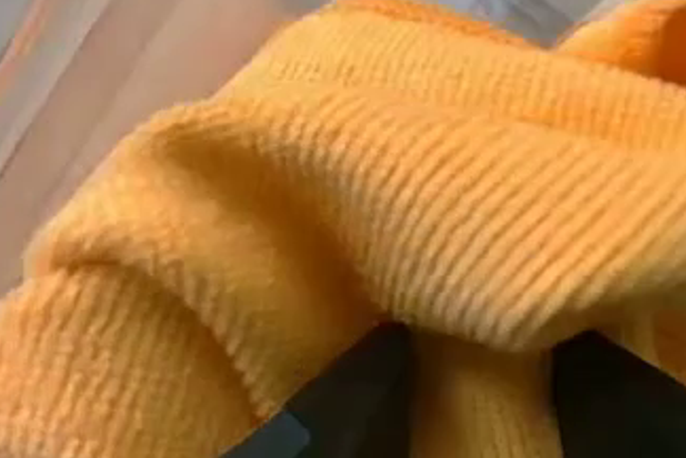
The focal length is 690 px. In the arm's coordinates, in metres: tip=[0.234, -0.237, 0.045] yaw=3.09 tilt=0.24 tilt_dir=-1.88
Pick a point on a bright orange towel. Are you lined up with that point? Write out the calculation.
Bright orange towel: pixel (464, 215)
Going straight down, the gripper lands at: (489, 358)
Offset right in the image ≈ -0.006 m
Offset up in the image ≈ 0.025 m
Image right, in the arm's axes = (cos(yaw), sin(yaw)) = (cos(3.09), sin(3.09)) = (-0.999, 0.052)
Image up, in the arm's axes = (-sin(yaw), cos(yaw)) = (-0.052, -0.999)
Move = offset right · image right + offset up · image up = -0.006 · (-0.999, 0.052) + 0.025 · (-0.052, -0.999) = (0.005, -0.025) m
New position = tip + move = (0.234, -0.237) + (0.005, -0.025) = (0.239, -0.262) m
Distance to move = √(0.005² + (-0.025)²) = 0.025 m
Lined up (within 0.02 m)? 0.025 ≥ 0.02, so no
